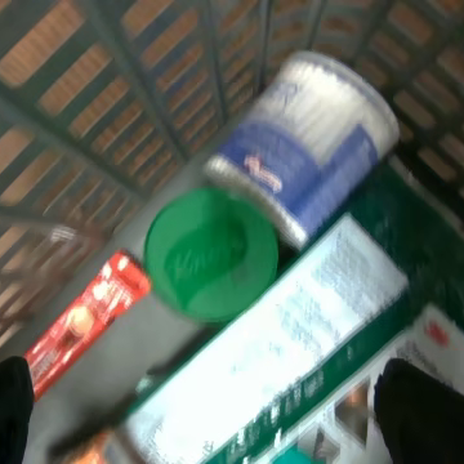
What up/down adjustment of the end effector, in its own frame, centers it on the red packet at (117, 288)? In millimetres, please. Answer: It's 87 millimetres down.
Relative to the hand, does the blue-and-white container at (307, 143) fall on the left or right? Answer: Looks like right.
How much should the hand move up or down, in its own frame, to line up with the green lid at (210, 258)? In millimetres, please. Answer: It's 30 millimetres down in the gripper's frame.
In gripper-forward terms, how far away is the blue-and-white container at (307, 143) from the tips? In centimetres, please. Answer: It's 13.9 centimetres.
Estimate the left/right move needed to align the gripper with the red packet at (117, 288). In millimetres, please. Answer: Roughly 55 millimetres to the left.
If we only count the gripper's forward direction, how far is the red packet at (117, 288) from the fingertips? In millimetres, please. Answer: Around 168 millimetres forward.
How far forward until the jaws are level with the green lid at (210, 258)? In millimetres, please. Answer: 108 millimetres in the pointing direction.
